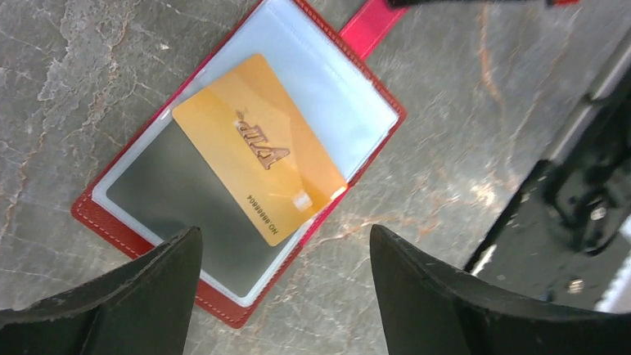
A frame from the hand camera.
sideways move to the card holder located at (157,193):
Left 6.1 centimeters
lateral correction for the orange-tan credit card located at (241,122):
Left 2.2 centimeters
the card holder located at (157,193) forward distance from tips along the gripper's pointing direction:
2.7 centimeters
